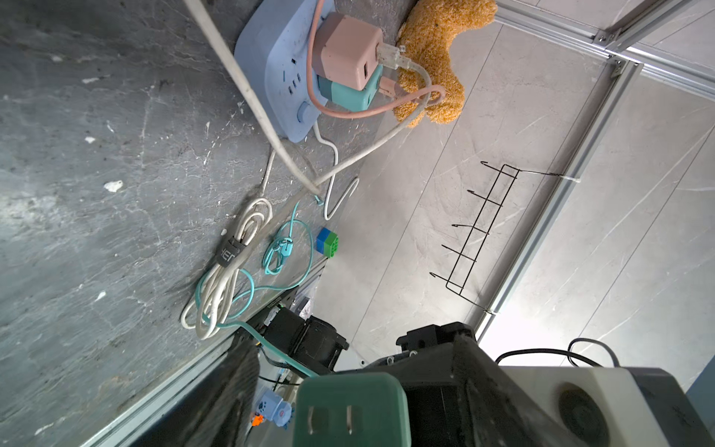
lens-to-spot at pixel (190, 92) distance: 15cm
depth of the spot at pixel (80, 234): 13cm
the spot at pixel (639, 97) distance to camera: 57cm
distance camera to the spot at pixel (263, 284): 40cm
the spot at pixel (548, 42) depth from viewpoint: 60cm
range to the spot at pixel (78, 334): 15cm
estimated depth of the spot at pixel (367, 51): 18cm
